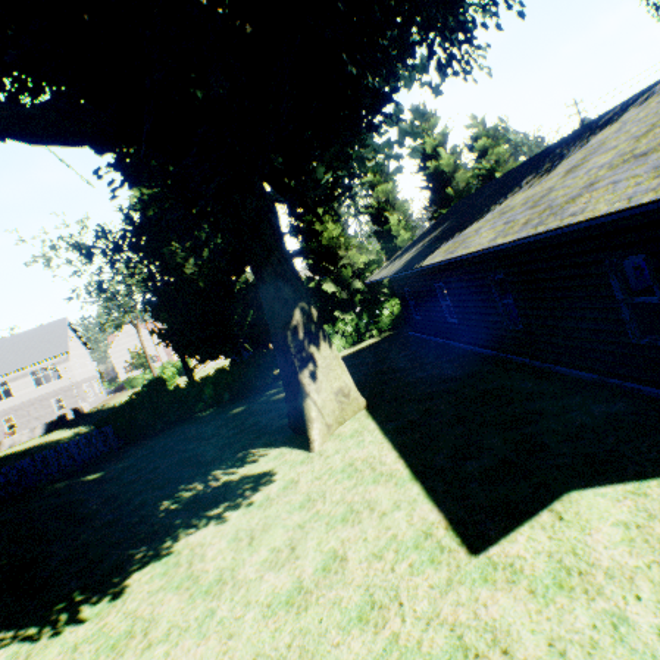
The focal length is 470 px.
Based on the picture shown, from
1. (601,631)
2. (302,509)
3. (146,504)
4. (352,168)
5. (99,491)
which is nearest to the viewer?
(601,631)

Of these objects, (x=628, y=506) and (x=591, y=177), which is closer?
(x=628, y=506)

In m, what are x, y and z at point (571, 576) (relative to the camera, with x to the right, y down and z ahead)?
(2.70, 2.75, 5.23)

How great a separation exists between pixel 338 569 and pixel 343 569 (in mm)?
83

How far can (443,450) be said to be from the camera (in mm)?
9729

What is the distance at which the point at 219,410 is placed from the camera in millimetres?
25652

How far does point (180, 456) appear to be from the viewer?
18.8 meters

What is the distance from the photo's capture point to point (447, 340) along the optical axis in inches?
760

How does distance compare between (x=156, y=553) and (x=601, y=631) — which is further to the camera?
(x=156, y=553)

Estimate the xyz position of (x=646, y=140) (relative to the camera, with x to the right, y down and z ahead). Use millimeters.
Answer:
(5159, -3092, 7283)

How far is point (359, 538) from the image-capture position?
25.5 ft

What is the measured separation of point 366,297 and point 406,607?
24.3m

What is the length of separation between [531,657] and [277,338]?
11216mm

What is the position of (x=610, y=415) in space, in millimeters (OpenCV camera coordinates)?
(5097, 1538, 8322)

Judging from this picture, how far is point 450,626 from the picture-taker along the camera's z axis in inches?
208

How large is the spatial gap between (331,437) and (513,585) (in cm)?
836

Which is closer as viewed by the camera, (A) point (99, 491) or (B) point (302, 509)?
(B) point (302, 509)

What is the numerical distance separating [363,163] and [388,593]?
1662 centimetres

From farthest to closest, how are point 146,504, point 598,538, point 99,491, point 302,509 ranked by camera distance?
1. point 99,491
2. point 146,504
3. point 302,509
4. point 598,538

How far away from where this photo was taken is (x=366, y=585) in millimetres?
6560

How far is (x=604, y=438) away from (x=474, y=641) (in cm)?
433

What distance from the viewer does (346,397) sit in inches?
573

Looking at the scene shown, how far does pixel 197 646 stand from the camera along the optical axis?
6828 millimetres
